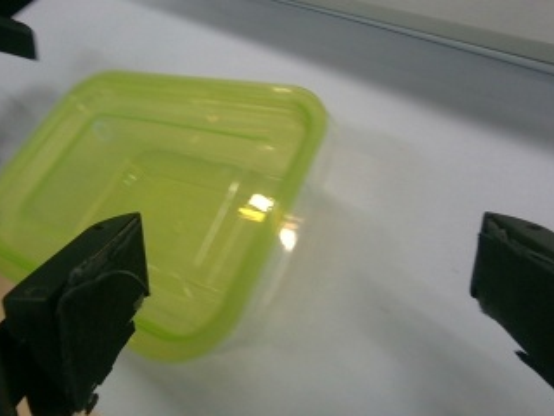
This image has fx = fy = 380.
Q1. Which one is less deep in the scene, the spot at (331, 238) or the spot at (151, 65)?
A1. the spot at (331, 238)

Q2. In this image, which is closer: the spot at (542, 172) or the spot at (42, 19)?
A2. the spot at (542, 172)

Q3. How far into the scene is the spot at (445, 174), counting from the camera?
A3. 16.7 cm

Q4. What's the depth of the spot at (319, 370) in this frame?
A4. 14.2 cm

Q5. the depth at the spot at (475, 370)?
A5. 12.8 cm

